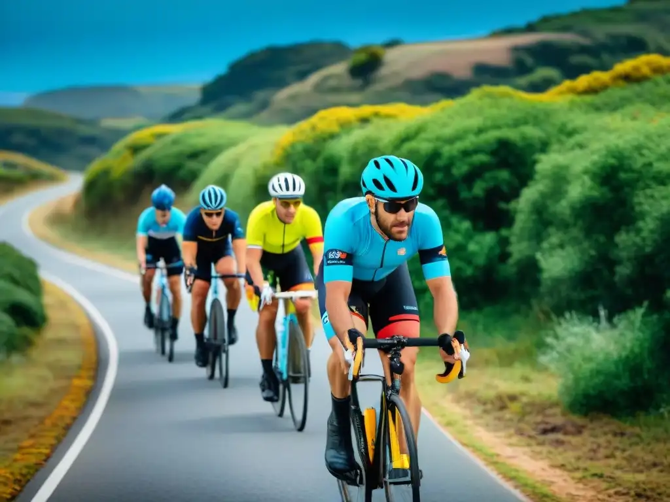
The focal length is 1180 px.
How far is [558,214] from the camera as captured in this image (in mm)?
14953

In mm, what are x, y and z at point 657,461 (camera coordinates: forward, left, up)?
(9938, -2708, -1768)

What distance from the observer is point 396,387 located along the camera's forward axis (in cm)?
686

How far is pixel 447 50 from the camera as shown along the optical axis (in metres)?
62.9

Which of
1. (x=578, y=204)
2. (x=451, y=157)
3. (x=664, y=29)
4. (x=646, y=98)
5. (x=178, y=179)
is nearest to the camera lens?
(x=578, y=204)

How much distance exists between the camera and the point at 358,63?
63906 mm

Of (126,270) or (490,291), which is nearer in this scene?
(490,291)

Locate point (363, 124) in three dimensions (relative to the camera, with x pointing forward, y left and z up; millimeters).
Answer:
(26203, -631, 2806)

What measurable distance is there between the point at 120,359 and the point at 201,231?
387cm

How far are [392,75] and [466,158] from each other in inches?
1751

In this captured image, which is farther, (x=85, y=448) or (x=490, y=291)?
(x=490, y=291)

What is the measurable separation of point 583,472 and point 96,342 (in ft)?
35.0

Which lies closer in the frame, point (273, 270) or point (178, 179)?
point (273, 270)

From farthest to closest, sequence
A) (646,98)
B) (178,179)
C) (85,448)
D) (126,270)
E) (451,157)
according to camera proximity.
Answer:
(178,179) → (126,270) → (646,98) → (451,157) → (85,448)

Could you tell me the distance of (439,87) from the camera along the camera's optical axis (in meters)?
58.6

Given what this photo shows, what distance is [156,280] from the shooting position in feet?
55.2

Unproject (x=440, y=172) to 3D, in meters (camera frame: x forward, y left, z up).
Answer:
(18.00, -1.60, 1.19)

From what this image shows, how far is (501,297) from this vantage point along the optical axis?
18906 millimetres

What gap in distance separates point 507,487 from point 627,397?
11.1 feet

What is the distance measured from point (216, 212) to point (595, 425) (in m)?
4.57

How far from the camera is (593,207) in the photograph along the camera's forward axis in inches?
539

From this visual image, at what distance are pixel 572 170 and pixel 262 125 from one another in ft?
171

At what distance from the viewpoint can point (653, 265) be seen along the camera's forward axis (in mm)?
12539
